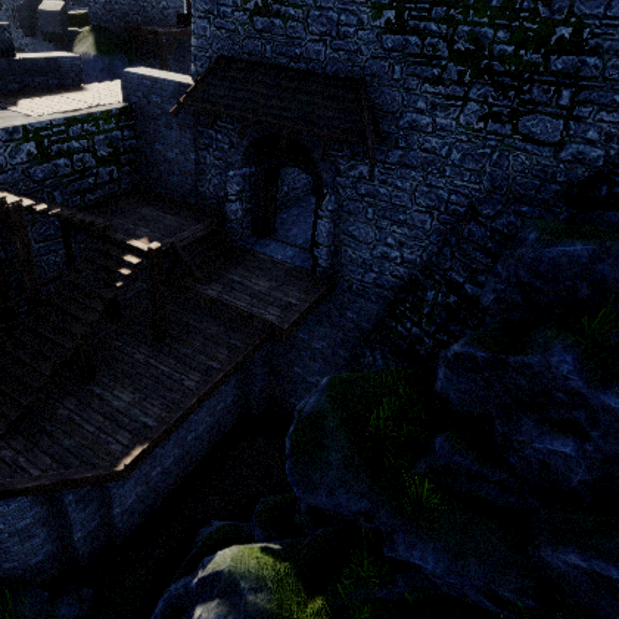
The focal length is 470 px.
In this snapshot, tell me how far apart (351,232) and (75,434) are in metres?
8.74

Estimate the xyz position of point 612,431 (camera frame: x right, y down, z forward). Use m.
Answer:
(4.87, 1.92, 8.18)

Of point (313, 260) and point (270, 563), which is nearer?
point (270, 563)

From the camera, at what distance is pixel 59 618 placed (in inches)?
432

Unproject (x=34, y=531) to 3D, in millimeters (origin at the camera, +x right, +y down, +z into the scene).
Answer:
(-6376, 5076, 10905)

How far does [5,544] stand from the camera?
34.9 ft

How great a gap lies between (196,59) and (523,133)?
353 inches

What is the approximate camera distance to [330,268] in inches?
554

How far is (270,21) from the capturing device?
447 inches

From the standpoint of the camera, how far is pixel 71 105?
13599 millimetres

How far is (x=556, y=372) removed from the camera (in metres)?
8.31

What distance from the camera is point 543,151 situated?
33.2ft

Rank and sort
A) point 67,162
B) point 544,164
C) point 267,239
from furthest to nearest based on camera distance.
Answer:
point 267,239 → point 67,162 → point 544,164

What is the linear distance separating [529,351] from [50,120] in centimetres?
1302

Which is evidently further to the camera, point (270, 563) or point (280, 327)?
point (280, 327)

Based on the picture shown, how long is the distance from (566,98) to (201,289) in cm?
949

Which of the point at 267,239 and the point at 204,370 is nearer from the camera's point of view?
the point at 204,370

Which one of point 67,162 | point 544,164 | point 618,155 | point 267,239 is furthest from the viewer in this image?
point 267,239

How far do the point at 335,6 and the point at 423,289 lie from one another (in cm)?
723

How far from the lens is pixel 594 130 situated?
31.3 feet

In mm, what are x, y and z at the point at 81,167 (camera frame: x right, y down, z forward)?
(-6977, -4372, 13667)

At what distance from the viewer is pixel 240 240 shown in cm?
1542

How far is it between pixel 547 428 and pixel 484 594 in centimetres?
327
